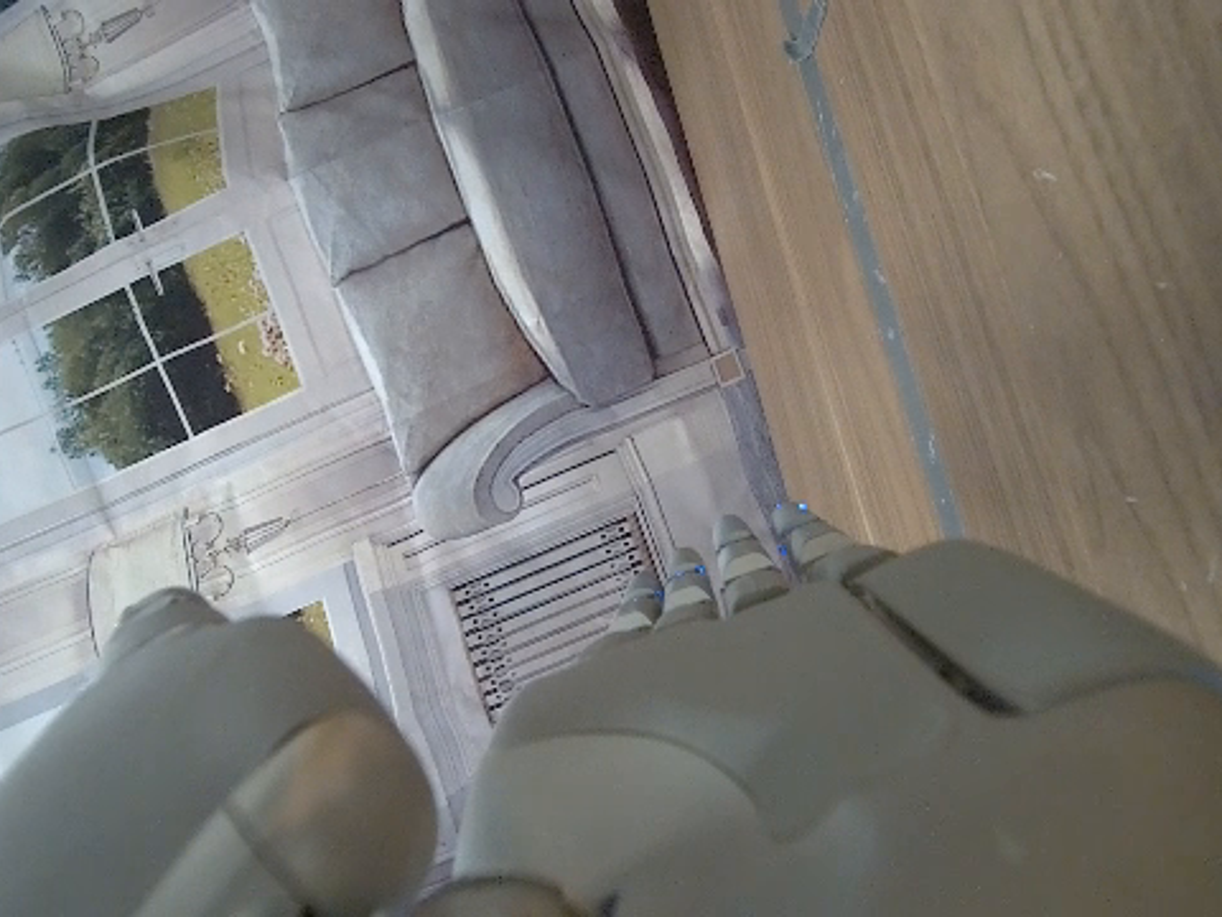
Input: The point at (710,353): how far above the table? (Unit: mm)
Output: 29 mm.
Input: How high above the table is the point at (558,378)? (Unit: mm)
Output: 170 mm.
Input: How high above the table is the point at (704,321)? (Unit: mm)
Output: 27 mm.
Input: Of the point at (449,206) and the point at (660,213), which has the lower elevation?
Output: The point at (660,213).
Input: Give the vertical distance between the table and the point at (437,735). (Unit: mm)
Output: 352 mm.
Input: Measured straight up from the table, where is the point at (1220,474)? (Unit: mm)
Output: 0 mm.
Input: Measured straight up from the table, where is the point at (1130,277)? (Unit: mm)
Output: 0 mm.
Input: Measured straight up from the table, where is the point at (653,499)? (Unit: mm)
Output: 115 mm.
